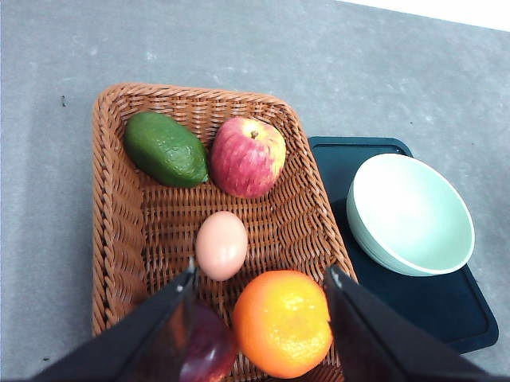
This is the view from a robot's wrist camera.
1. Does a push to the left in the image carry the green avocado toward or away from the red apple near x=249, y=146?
Away from.
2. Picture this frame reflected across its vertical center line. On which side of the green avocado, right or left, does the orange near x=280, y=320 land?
Left.
